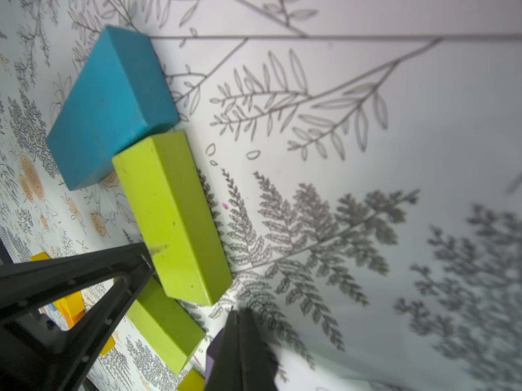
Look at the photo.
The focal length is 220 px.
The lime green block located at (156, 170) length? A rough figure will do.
6 centimeters.

